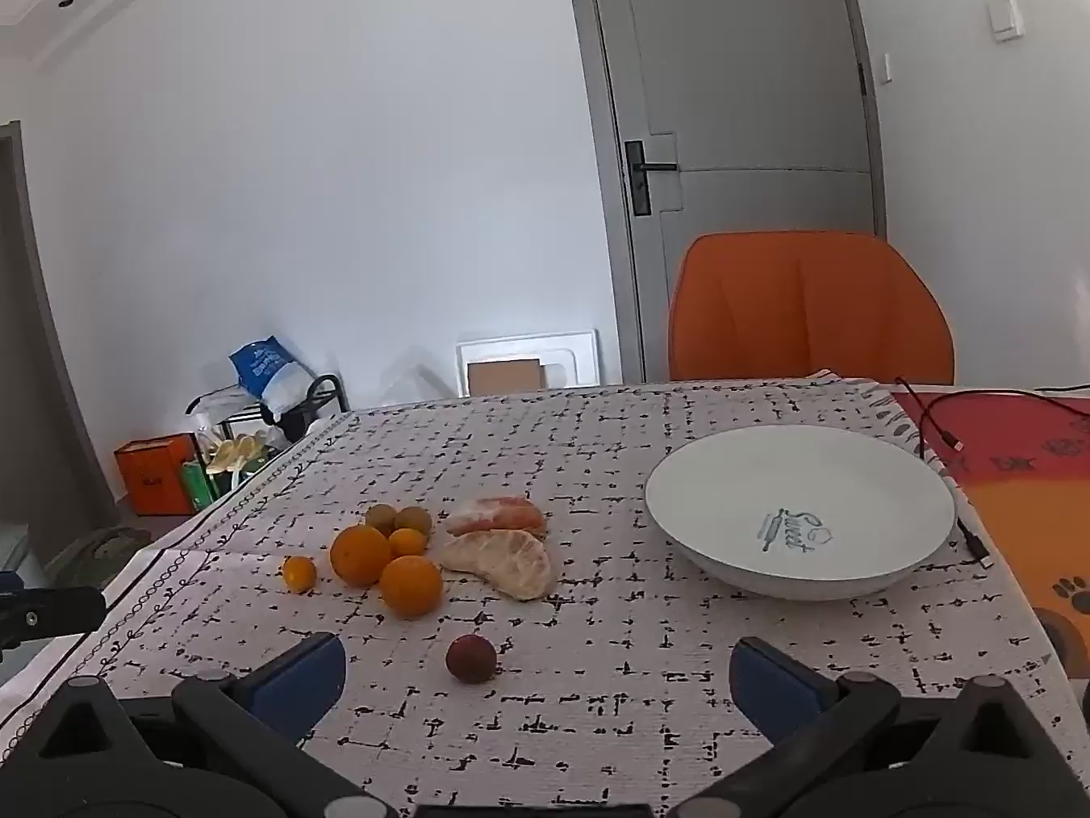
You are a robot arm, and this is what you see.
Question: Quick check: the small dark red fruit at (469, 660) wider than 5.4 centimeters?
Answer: Nope.

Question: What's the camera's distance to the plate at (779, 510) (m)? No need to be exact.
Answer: 0.40 meters.

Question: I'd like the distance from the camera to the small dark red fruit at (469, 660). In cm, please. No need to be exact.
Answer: 30 centimeters.

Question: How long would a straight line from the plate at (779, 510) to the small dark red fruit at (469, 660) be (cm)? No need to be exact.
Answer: 24 centimeters.

